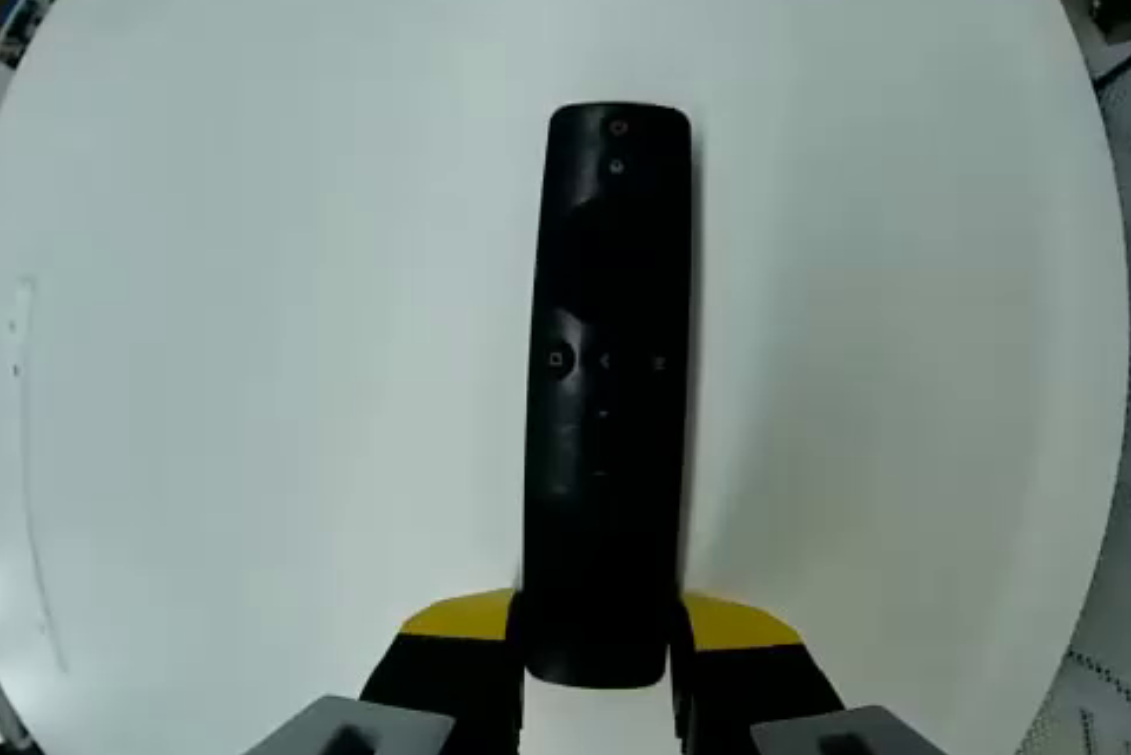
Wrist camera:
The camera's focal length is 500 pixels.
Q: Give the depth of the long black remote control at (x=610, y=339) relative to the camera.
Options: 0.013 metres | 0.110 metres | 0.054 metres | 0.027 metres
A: 0.110 metres
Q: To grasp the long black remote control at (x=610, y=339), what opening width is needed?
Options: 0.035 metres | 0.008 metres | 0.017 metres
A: 0.035 metres
